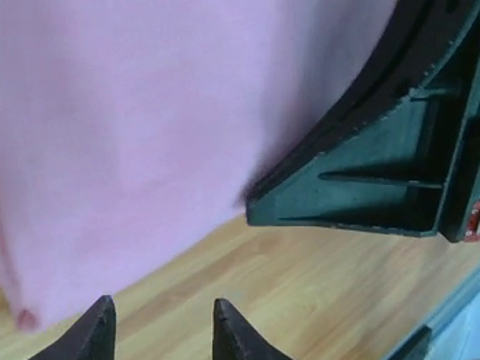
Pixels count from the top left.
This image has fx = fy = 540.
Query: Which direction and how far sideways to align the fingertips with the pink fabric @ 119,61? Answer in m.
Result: 0.015 metres to the left
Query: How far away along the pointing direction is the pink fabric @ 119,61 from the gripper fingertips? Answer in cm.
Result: 7.7 centimetres
